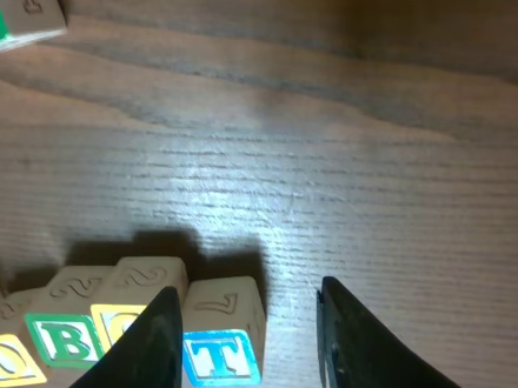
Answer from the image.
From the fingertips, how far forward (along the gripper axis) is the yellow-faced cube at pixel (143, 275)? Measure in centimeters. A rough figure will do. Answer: 5 centimeters.
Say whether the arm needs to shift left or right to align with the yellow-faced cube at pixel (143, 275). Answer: Left.
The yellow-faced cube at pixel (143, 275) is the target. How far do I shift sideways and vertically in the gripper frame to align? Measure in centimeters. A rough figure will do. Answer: Left: 4 centimeters, down: 3 centimeters.
